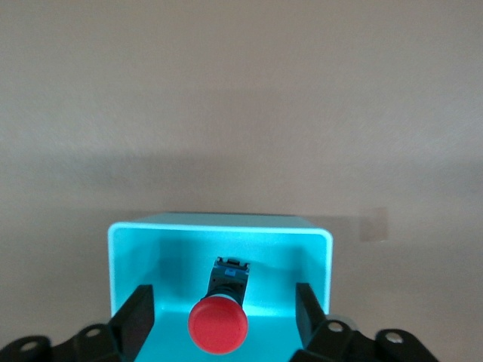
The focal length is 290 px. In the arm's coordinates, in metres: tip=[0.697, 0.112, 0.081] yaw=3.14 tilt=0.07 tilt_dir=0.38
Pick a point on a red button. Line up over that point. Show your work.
Red button: pixel (219, 323)
Where the gripper would land: (239, 242)
Offset right in the picture ~ -0.007 m
Offset up in the picture ~ -0.028 m
Picture right, in the arm's axes = (cos(yaw), sin(yaw)) = (cos(3.14), sin(3.14)) = (-1.000, 0.002)
Picture up, in the arm's axes = (-sin(yaw), cos(yaw)) = (-0.002, -1.000)
Move = offset right * picture right + offset up * picture up = -0.007 * (-1.000, 0.002) + (-0.028) * (-0.002, -1.000) = (0.007, 0.028) m
New position = tip + move = (0.697, 0.112) + (0.007, 0.028) = (0.704, 0.140) m
Length of the move = sqrt(0.007**2 + 0.028**2) = 0.029 m
Lined up already (within 0.02 m)? 0.029 >= 0.02, so no
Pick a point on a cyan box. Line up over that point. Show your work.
Cyan box: pixel (219, 228)
Where the gripper would land: (239, 242)
Offset right in the picture ~ -0.009 m
Offset up in the picture ~ 0.027 m
Picture right, in the arm's axes = (cos(yaw), sin(yaw)) = (cos(3.14), sin(3.14)) = (-1.000, 0.002)
Picture up, in the arm's axes = (-sin(yaw), cos(yaw)) = (-0.002, -1.000)
Move = offset right * picture right + offset up * picture up = -0.009 * (-1.000, 0.002) + 0.027 * (-0.002, -1.000) = (0.009, -0.027) m
New position = tip + move = (0.697, 0.112) + (0.009, -0.027) = (0.706, 0.085) m
Length of the move = sqrt(0.009**2 + (-0.027)**2) = 0.028 m
Lined up already (within 0.02 m)? 0.028 >= 0.02, so no
